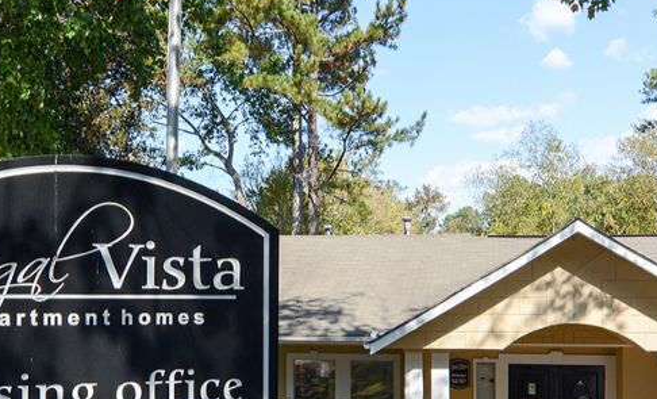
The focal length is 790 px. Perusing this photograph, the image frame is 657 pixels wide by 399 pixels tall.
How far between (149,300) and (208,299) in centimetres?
32

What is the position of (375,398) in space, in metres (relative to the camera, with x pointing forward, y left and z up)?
(15.80, -0.94, -4.02)

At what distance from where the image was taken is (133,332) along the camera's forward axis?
3960 millimetres

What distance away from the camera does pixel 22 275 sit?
147 inches

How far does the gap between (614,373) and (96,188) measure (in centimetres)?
1345

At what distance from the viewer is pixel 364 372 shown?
15840 millimetres

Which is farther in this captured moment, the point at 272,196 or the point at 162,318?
the point at 272,196

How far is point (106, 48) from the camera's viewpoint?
12.4 metres

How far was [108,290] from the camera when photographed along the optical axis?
3.92 m

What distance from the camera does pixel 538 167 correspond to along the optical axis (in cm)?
4126

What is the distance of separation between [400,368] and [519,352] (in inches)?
92.2

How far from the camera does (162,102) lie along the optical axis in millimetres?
27036

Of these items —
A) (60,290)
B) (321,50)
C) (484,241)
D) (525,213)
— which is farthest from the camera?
(525,213)

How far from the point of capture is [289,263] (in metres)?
19.2

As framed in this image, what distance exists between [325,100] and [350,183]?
18.5 feet

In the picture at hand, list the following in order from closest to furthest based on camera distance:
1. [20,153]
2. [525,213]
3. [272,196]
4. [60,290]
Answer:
[60,290]
[20,153]
[272,196]
[525,213]

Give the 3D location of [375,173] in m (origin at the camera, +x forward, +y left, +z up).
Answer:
(35.66, -2.07, 1.11)

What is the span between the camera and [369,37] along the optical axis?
27204 millimetres

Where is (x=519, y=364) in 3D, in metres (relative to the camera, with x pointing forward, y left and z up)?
(15.54, -3.76, -3.26)

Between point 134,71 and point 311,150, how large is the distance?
1615 centimetres

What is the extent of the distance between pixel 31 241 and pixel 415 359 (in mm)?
10665

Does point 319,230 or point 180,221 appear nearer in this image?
point 180,221

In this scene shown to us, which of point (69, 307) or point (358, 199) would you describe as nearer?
point (69, 307)
